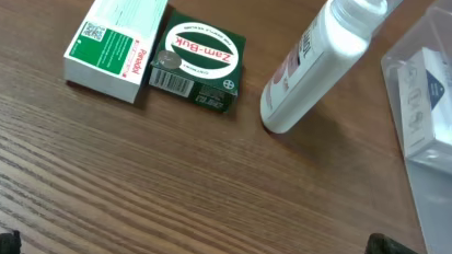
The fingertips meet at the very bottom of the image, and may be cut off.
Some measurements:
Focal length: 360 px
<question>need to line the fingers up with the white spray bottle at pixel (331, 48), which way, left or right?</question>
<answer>right</answer>
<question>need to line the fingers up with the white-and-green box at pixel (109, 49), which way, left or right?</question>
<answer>left</answer>
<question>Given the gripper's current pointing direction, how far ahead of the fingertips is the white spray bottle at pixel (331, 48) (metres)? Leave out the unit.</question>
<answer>0.13</answer>
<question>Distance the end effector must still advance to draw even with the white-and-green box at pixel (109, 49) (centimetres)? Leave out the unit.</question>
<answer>16</answer>
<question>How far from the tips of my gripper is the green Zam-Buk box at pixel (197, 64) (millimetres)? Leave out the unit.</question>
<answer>178</answer>
